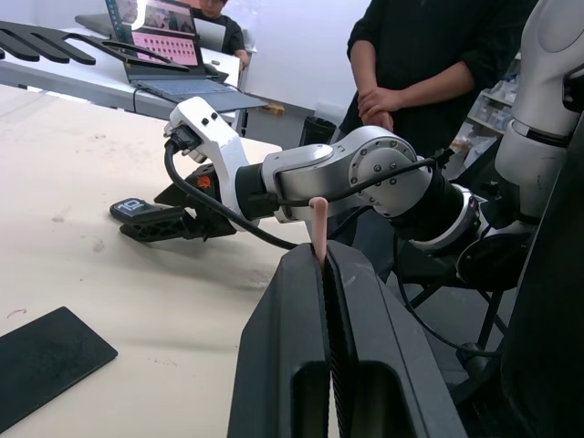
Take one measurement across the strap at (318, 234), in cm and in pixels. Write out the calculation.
True span ≈ 1.5 cm
Opposite edges: (318, 197), (318, 261)
Span in the image = 261 - 197 = 64 px
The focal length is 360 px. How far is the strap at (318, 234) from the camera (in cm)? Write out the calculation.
Distance = focal length · true span / span in the image = 360 · 1.5 / 64 = 8.4 cm
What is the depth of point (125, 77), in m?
0.86
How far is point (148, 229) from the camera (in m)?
0.32
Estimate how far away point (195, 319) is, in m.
0.27
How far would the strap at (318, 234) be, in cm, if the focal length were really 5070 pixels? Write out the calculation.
Distance = focal length · true span / span in the image = 5070 · 1.5 / 64 = 118.8 cm
